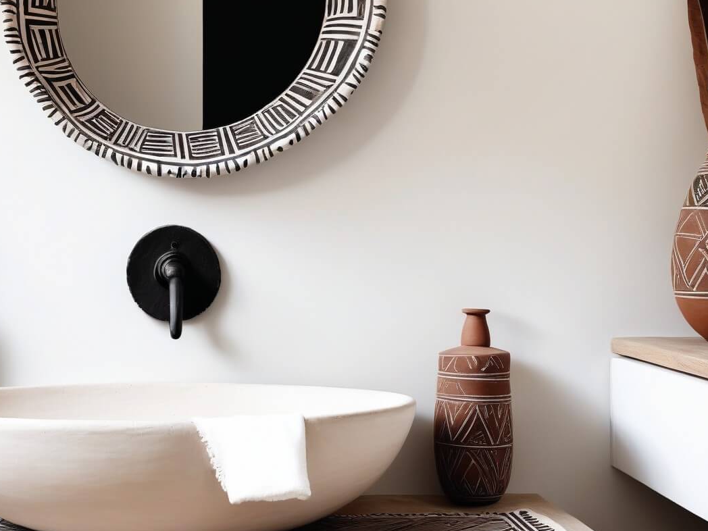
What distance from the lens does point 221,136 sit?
1451 mm

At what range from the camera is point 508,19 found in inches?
60.5

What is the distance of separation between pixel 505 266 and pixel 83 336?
2.23 ft

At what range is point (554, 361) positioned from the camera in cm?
156

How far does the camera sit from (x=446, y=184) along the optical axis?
60.2 inches

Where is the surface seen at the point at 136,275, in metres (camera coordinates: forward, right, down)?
(1.44, -0.34, 0.02)

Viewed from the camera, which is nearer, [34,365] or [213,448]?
[213,448]

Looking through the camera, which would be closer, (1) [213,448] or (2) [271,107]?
(1) [213,448]

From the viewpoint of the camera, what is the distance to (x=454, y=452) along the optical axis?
1.42m

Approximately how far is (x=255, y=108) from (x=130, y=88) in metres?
0.20

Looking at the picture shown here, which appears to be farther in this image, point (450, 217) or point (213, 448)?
point (450, 217)

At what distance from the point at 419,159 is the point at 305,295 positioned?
284mm

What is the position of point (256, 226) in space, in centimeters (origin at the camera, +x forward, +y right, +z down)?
(148, -16, -6)

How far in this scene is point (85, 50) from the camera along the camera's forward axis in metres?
1.42

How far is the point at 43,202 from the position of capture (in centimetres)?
144

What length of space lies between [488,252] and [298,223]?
1.00 feet

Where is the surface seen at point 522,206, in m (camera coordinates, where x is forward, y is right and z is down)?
(1.55, 0.26, -0.09)

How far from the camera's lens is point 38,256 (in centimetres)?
143

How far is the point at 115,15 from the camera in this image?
1.43 meters

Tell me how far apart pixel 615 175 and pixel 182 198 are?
692mm

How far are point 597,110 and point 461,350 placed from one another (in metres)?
0.46
